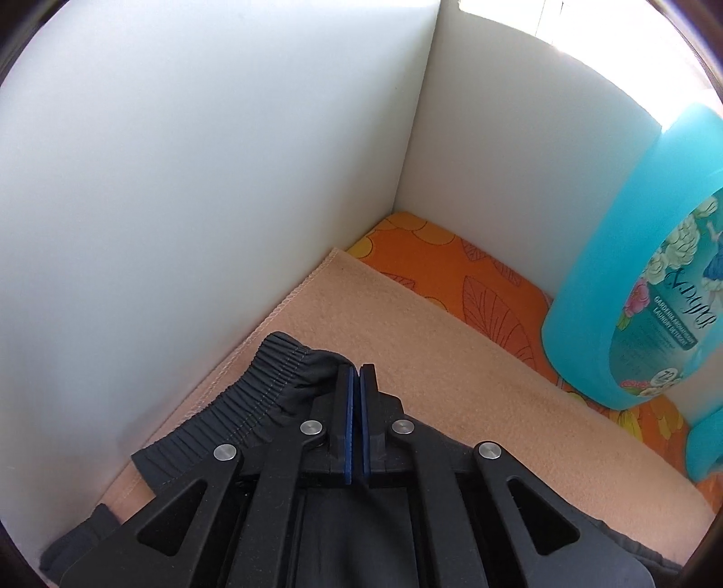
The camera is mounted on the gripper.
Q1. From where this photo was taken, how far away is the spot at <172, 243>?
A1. 3.8 inches from the camera.

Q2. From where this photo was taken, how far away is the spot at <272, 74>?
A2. 3.4 inches from the camera.

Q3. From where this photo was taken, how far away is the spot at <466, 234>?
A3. 10.0 inches from the camera.

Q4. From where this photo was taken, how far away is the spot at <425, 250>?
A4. 9.5 inches from the camera.

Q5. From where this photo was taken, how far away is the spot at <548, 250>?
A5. 8.0 inches from the camera.

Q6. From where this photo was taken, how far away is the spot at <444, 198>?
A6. 9.5 inches from the camera.

